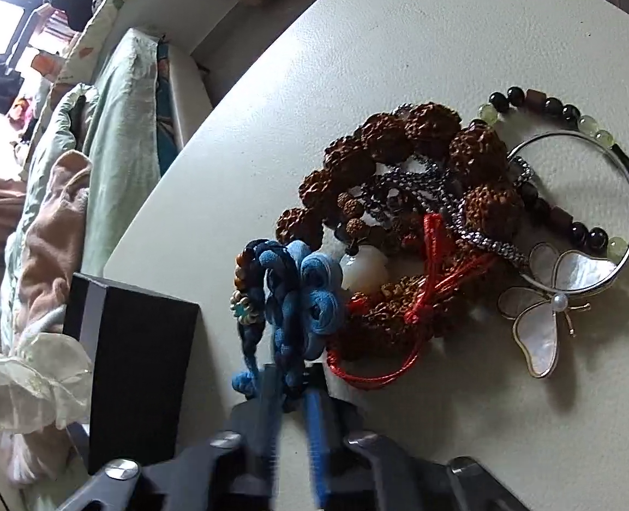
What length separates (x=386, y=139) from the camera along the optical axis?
10.4 centimetres

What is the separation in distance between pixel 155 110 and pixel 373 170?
0.789m

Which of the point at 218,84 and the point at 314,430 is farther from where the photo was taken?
the point at 218,84

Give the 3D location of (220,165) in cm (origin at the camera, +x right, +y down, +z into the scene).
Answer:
(-6.2, -6.1, 21.3)

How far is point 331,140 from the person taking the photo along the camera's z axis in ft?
0.504

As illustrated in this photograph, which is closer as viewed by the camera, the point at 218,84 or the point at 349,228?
the point at 349,228

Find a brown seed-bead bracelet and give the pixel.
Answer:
[399, 132]

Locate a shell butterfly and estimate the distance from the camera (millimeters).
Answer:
(541, 318), 80 millimeters

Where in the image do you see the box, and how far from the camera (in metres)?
(137, 372), 0.157 metres

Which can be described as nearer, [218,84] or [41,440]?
[41,440]

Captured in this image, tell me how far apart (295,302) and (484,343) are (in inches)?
2.40

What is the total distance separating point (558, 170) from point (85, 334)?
302mm

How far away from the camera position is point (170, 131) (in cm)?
72.7

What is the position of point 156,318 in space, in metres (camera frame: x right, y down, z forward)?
(-0.086, 0.033, 0.167)

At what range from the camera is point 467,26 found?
0.382ft

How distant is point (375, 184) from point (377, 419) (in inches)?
3.22

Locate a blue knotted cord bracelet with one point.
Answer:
[285, 296]

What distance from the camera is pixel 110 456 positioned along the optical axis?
138 millimetres

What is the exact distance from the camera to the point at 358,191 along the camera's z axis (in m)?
0.117

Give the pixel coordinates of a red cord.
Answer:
[435, 263]

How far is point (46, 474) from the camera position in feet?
1.160

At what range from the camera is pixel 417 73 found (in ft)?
0.428
